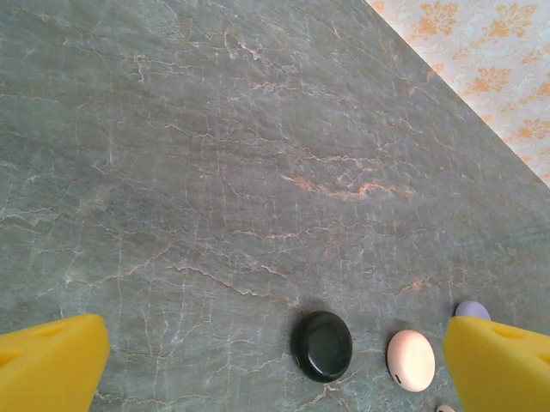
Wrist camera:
**Question:** depth from camera for the spot at x=430, y=252
(in m)
**Answer:** 0.375

**Question:** What's the camera depth reading for the spot at x=32, y=190? (in m)
**Answer:** 0.183

**Question:** Would you say the spot at x=514, y=230 lies more than 0.3 m from where the camera is? Reply YES or NO.
**Answer:** YES.

**Question:** Nearer to camera: the spot at x=211, y=41, or the spot at x=114, y=121?
**Answer:** spot at x=114, y=121

**Question:** Which has the larger distance to the camera, the spot at x=177, y=242 or the spot at x=29, y=392?
**Answer:** spot at x=177, y=242

